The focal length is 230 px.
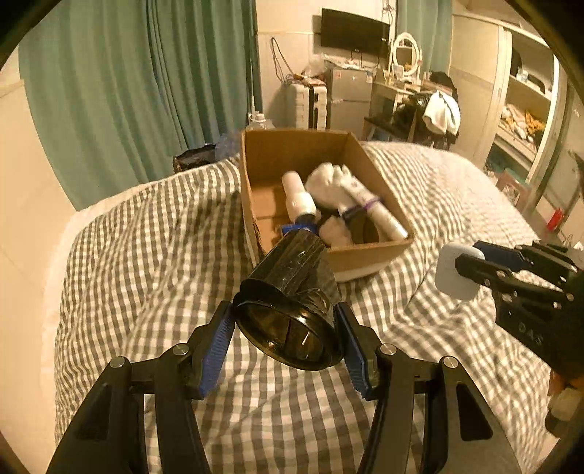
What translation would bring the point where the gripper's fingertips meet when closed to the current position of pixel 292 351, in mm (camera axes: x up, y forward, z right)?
(-25, -8, 6)

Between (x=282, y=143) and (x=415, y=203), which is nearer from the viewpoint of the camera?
(x=282, y=143)

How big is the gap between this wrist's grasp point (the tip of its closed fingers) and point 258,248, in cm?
9.1

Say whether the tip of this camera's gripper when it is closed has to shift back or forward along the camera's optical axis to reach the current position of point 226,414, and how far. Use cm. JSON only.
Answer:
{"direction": "forward", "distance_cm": 4.7}

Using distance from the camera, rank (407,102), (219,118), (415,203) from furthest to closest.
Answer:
(219,118), (407,102), (415,203)

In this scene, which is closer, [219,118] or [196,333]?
[196,333]

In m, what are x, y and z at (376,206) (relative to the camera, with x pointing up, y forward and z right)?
(0.055, 0.265, 0.118)

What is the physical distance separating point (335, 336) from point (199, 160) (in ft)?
6.64

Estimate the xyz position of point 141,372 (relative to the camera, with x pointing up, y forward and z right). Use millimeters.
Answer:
(-46, 63, -53)

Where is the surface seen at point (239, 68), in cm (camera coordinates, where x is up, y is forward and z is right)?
(167.1, 153.5, -39.8)

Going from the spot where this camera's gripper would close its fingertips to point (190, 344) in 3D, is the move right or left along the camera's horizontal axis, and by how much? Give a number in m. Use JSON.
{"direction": "left", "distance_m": 0.037}

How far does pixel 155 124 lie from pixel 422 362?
1995mm

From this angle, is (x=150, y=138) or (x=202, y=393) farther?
(x=150, y=138)

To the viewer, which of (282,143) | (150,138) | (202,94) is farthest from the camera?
(202,94)

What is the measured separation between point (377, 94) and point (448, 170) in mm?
1772

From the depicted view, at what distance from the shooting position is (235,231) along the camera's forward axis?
34.1 cm

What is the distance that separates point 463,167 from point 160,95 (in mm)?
2182

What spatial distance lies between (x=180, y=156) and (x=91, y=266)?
1939mm

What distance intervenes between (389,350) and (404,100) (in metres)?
1.62

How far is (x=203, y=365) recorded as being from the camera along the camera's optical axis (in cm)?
6.8

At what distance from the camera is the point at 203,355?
2.84 inches

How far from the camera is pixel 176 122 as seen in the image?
1716mm

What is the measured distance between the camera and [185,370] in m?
0.07

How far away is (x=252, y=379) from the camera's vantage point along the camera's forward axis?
23.0 centimetres

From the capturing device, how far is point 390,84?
156.9 cm

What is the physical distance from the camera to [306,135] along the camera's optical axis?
32.7cm

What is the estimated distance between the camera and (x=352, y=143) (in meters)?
0.34
